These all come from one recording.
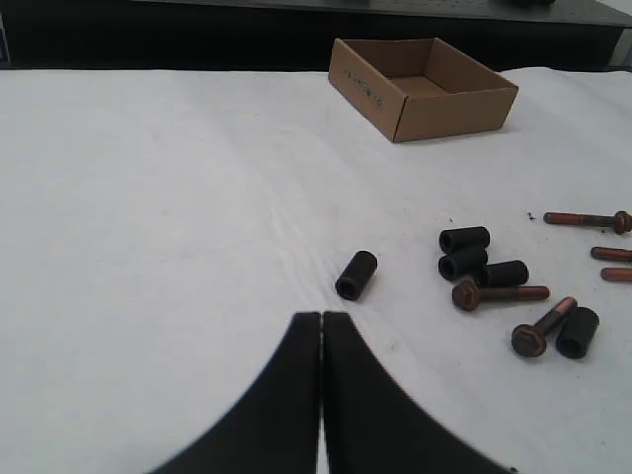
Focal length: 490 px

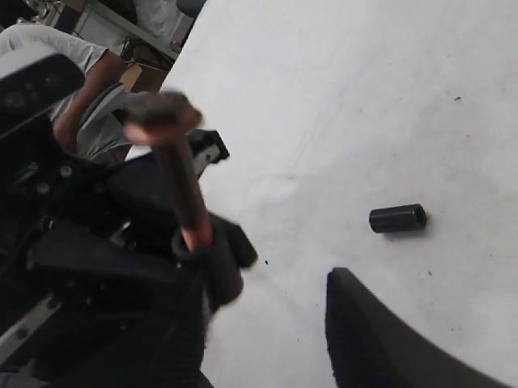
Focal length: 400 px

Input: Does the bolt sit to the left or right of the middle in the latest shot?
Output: Left.
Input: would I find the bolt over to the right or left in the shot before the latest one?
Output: Right.
